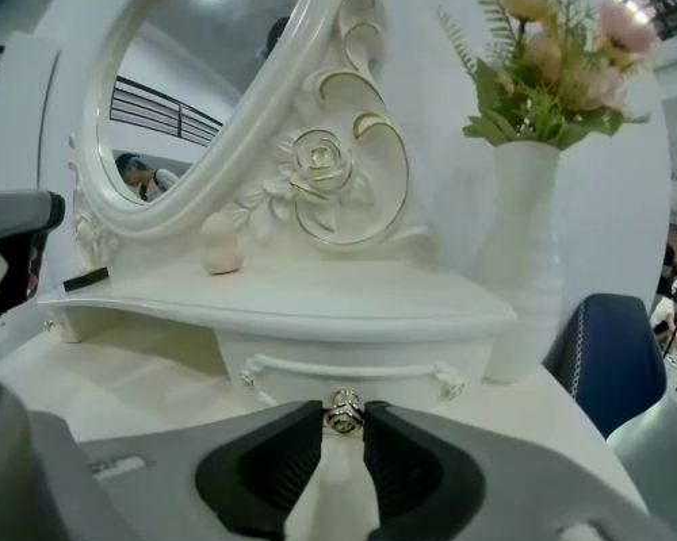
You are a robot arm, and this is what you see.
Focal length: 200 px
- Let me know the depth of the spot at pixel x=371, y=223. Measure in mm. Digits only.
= 205
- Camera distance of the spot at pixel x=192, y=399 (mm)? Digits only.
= 138
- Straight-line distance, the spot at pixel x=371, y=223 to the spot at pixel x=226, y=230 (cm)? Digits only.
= 13.9
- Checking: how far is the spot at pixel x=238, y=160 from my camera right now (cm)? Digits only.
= 19.8
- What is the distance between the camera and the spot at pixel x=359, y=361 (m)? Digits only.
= 0.108
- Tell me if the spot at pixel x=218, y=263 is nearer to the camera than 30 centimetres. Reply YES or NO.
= YES
